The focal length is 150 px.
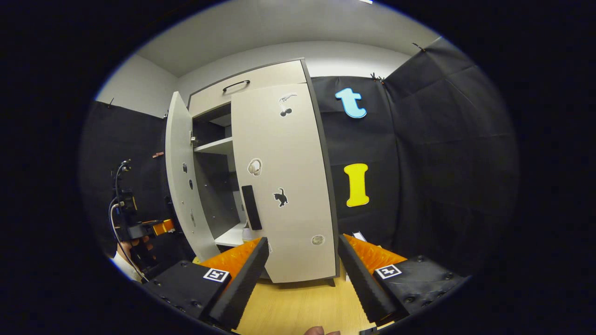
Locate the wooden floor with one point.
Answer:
(298,307)

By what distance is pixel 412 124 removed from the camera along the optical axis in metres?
0.732

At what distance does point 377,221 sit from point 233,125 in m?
1.131

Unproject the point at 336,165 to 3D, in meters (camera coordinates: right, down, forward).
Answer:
(0.242, -0.039, 0.956)

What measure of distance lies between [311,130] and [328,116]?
0.617m

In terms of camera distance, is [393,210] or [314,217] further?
[393,210]

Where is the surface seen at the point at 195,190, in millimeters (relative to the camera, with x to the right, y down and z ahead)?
(-391, 83, 465)

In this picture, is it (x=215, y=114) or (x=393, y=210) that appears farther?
(x=393, y=210)

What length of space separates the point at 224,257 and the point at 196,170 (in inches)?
21.15

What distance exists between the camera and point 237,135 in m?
0.435

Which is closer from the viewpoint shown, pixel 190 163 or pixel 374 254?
pixel 374 254

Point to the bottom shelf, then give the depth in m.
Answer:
(231,236), 0.563 m

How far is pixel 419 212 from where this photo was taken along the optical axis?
2.411 ft

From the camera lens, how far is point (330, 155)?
95.4 cm

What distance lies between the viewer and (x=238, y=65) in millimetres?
1036

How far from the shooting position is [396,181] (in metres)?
0.933

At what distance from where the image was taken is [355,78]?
3.141 ft

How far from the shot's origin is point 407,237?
808 millimetres

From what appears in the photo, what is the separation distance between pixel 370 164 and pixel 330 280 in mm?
837
